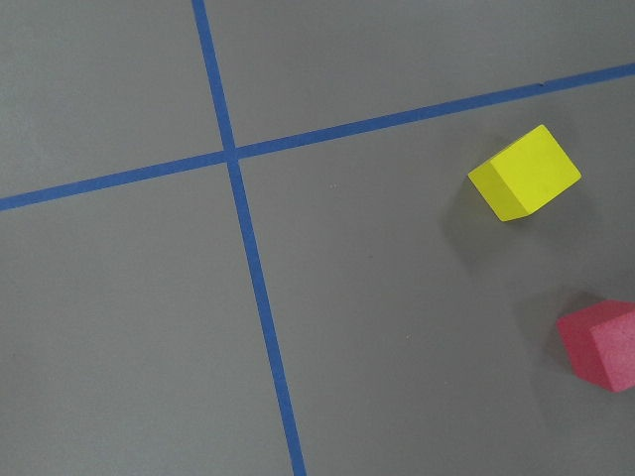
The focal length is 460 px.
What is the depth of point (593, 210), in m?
0.388
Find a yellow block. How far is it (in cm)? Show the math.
Pixel: (532, 171)
Opposite edges: (505, 147), (544, 204)
Span in pixels = √((544 - 505)² + (204 - 147)²) = 69 px
Real span ≈ 5.0 cm
Distance from the camera = focal length · real span / span in pixels = 460 · 5.0 / 69 = 33.3 cm
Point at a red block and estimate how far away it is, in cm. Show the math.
Pixel: (598, 332)
Opposite edges: (595, 304), (595, 384)
Span in pixels = 384 - 304 = 80 px
Real span ≈ 6.3 cm
Distance from the camera = focal length · real span / span in pixels = 460 · 6.3 / 80 = 36.2 cm
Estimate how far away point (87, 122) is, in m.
0.383
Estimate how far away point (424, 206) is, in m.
0.385
